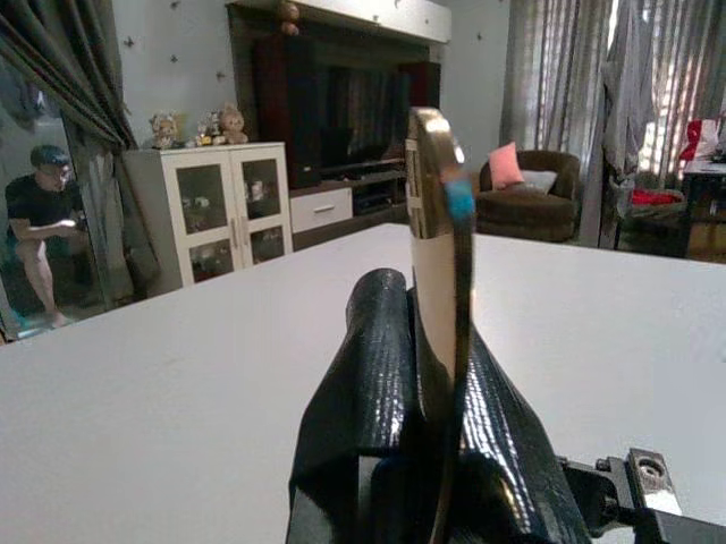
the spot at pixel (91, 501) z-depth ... 32.9 centimetres
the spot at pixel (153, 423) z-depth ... 41.4 centimetres
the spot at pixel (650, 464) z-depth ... 17.2 centimetres
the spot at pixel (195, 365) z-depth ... 51.4 centimetres
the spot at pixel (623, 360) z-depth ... 48.5 centimetres
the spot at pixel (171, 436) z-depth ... 39.6 centimetres
